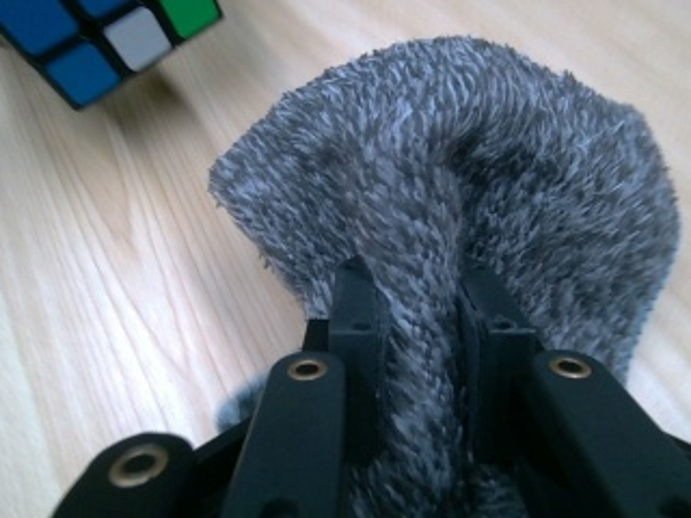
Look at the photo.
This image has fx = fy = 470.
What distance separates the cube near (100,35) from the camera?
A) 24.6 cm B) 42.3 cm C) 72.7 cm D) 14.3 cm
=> D
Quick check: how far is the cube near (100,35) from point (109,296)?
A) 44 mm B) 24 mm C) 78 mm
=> C
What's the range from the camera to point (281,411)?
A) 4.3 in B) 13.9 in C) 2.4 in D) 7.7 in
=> C
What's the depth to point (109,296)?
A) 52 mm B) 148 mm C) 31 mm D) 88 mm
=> B
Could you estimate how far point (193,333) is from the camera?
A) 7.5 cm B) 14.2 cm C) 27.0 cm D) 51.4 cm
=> B
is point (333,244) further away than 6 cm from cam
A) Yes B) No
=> A
